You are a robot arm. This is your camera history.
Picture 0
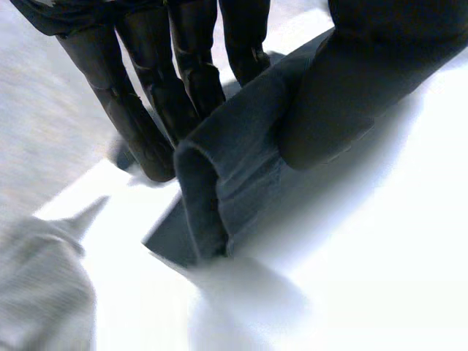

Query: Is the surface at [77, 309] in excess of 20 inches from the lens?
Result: No.
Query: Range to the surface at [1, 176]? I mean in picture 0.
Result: 20 inches.
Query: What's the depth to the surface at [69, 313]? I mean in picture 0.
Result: 10 inches.
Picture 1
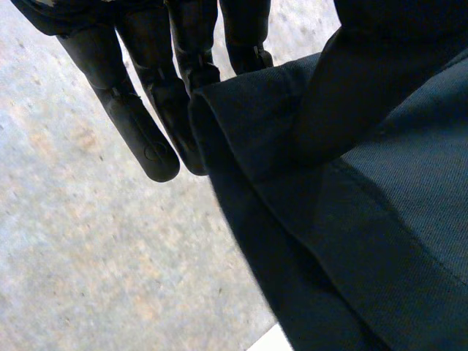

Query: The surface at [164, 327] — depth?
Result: 17 inches.
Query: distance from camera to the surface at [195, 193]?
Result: 18 inches.
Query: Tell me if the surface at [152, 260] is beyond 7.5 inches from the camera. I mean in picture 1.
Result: Yes.
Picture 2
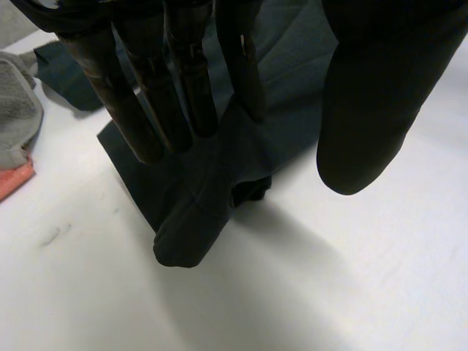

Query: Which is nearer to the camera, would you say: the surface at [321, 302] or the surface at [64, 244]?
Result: The surface at [321, 302].
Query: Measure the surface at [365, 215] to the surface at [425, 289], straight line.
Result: 2 inches.
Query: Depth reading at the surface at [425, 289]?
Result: 6 inches.
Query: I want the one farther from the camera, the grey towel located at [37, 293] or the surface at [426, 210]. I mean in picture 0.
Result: The grey towel located at [37, 293].
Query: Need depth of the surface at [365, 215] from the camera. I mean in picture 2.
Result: 7 inches.
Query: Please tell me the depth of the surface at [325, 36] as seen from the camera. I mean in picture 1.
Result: 23 inches.
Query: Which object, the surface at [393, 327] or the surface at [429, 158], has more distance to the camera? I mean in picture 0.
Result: The surface at [429, 158].
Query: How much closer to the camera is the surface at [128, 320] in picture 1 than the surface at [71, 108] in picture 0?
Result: 6 inches.
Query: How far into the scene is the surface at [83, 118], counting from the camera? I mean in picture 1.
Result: 17 inches.
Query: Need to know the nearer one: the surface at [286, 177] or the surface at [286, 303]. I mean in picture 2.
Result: The surface at [286, 303].
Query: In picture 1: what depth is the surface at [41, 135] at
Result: 16 inches.
